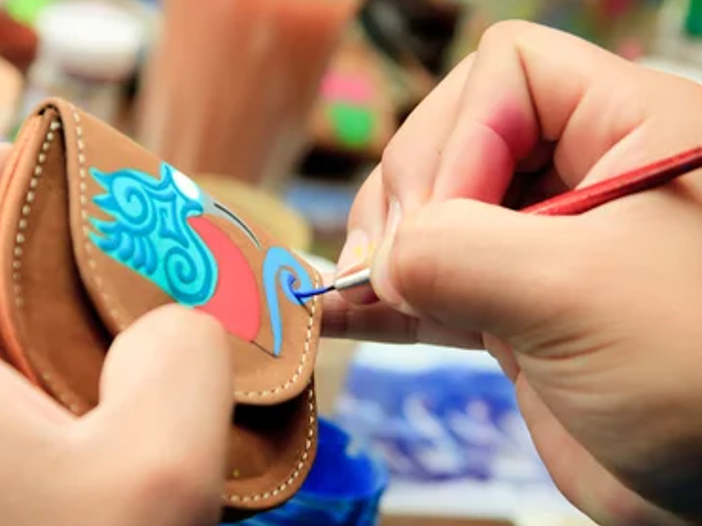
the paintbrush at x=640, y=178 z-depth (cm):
44.9
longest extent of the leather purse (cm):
10.2
